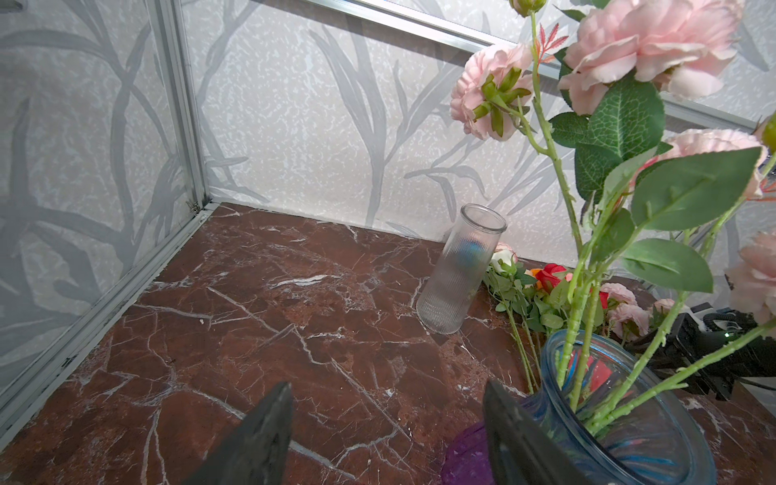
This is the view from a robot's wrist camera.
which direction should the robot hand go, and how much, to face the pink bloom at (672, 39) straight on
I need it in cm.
Right: 14.9 cm and up: 11.2 cm
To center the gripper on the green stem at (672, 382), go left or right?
Right
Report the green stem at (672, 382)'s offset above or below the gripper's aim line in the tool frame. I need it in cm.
Down: 8.1 cm
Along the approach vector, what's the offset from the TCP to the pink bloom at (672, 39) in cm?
Roughly 10.6 cm
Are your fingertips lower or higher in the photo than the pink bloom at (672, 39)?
Lower
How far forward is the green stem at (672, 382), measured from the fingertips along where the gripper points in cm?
Roughly 6.5 cm
